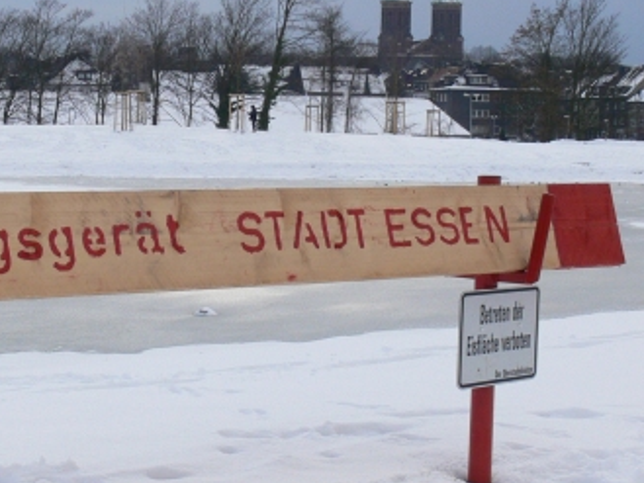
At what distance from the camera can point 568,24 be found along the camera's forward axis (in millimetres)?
67410

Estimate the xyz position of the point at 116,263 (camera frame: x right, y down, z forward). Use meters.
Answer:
(-0.71, 0.07, 4.49)

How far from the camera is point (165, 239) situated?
4.62 meters

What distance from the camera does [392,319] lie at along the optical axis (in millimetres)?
10660

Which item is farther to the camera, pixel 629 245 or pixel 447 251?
pixel 629 245

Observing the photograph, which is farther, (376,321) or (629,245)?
(629,245)

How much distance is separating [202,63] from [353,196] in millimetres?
62885

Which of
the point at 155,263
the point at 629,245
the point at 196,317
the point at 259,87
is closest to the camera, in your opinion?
the point at 155,263

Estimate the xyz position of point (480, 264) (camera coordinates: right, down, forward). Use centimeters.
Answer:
(63, 9, 533)

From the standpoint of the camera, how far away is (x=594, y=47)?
219 feet

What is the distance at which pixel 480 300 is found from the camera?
512cm

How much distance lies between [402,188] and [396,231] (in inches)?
10.8

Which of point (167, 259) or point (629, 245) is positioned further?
point (629, 245)

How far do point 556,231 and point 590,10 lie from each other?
63.6 metres

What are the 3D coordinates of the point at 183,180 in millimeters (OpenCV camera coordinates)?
(-3733, -1636, 35174)

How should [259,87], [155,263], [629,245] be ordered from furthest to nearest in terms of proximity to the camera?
[259,87] → [629,245] → [155,263]

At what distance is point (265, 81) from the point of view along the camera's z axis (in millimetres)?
64739

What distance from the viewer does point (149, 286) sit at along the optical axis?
14.8 ft

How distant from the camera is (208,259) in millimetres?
4702

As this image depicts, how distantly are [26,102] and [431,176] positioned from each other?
41.0 m

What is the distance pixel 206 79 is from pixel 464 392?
196ft

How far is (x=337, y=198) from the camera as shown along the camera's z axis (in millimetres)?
5078

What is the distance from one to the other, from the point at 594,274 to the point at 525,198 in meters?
9.05
